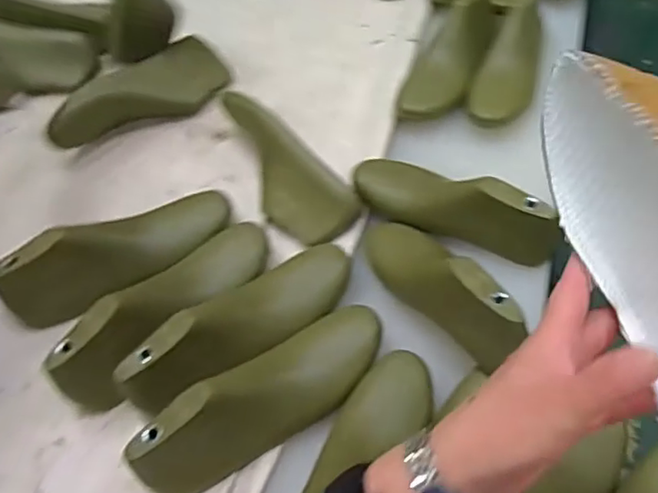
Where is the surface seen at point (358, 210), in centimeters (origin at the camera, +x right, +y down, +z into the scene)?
(3.9, -4.3, 74.8)

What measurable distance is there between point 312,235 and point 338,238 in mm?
35

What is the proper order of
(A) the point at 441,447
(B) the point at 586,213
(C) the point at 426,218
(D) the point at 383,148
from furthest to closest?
(D) the point at 383,148, (C) the point at 426,218, (B) the point at 586,213, (A) the point at 441,447

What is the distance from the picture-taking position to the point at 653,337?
269mm

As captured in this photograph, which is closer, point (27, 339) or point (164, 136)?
point (27, 339)

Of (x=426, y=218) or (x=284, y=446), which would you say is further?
(x=426, y=218)

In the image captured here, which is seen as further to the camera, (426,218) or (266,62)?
(266,62)

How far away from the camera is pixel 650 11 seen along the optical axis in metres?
0.939

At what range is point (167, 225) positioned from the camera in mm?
742

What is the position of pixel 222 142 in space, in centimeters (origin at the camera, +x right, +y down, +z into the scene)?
(-14.0, -14.2, 89.0)

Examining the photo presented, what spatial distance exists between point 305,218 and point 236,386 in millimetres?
249

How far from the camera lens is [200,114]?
895mm

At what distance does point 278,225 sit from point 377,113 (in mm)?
214

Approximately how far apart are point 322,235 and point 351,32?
1.300 feet

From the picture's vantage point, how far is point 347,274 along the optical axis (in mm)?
690

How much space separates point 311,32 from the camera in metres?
0.982

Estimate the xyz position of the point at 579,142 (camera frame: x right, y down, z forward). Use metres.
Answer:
(0.130, -0.054, 0.304)

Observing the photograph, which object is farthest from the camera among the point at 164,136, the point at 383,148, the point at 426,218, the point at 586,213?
the point at 164,136

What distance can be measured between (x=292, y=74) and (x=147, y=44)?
0.206 meters

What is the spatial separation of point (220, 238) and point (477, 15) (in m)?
0.467

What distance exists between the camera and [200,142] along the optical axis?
0.891m

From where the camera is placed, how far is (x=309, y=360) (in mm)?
599

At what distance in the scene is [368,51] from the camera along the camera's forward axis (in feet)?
3.092
